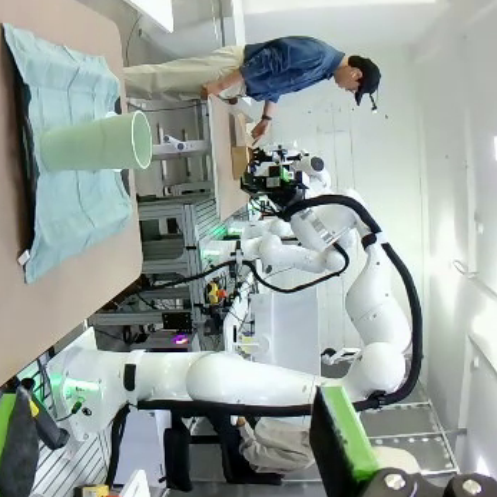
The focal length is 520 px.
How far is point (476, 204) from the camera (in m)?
3.54
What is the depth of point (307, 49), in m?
2.50
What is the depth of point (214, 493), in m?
4.07
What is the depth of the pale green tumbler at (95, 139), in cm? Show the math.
Actual span ≈ 7.1 cm
Edges: (95, 120), (96, 168)
Span in pixels = sqrt((96 - 95)^2 + (168 - 120)^2) = 48 px
Distance = focal length * actual span / span in pixels = 520 * 7.1 / 48 = 76.9 cm
